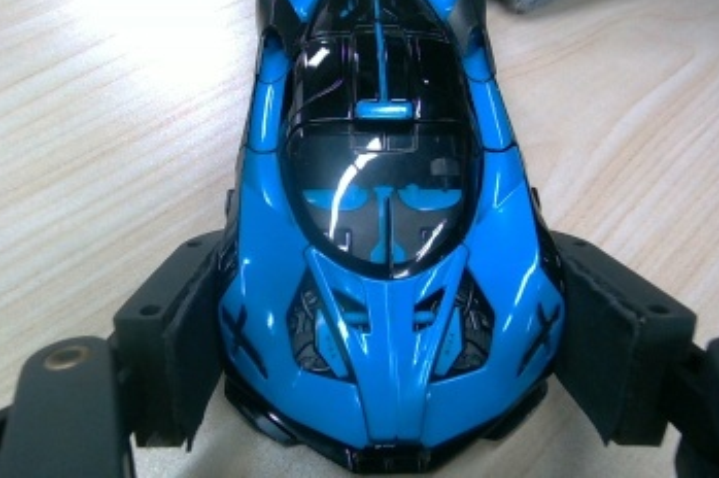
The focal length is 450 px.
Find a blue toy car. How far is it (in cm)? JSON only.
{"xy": [390, 314], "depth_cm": 7.5}
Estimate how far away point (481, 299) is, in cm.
7.6
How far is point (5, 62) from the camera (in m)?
0.15
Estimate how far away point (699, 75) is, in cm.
15.0
